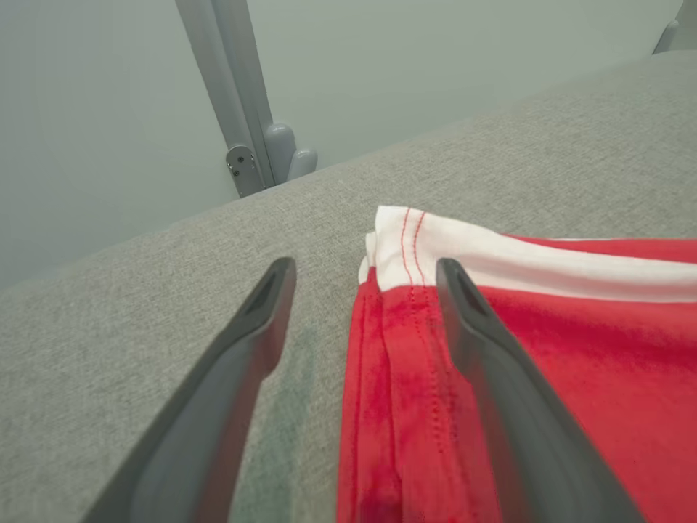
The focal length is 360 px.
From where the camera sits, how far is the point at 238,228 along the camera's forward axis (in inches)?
7.54

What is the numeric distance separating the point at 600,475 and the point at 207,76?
454 mm

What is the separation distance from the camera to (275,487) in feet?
0.342

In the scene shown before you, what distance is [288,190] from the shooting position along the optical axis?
212 mm

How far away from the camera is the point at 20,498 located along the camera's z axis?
106mm

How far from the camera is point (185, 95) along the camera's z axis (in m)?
0.390

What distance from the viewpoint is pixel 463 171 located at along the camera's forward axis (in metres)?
0.213

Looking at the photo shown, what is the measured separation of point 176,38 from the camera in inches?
13.75

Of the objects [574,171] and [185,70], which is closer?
[574,171]

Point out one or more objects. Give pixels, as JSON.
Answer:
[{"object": "garment", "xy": [617, 363]}]

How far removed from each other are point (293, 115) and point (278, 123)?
0.079ft

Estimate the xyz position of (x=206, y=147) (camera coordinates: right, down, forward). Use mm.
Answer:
(-176, -143, 441)

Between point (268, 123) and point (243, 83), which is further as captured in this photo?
point (268, 123)

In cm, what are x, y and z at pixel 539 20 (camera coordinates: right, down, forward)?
(31.0, -39.1, 54.5)

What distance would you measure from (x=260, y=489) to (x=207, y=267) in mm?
101

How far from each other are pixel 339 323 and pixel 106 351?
93mm

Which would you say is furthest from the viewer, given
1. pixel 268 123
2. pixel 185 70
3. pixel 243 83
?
pixel 268 123

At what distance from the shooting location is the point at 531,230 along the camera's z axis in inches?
6.67
